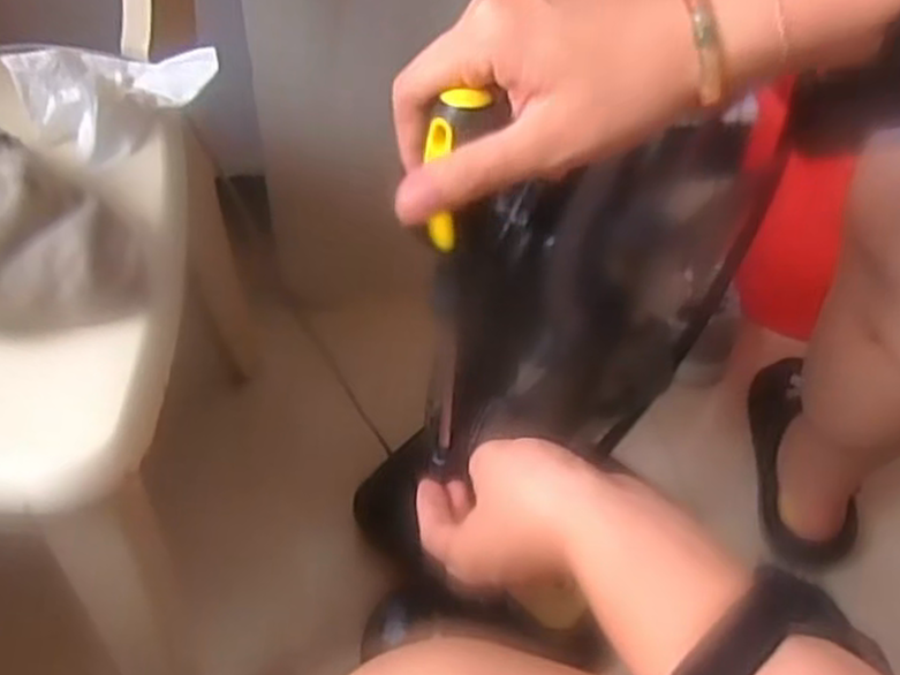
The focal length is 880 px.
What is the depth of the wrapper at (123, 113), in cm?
56.1
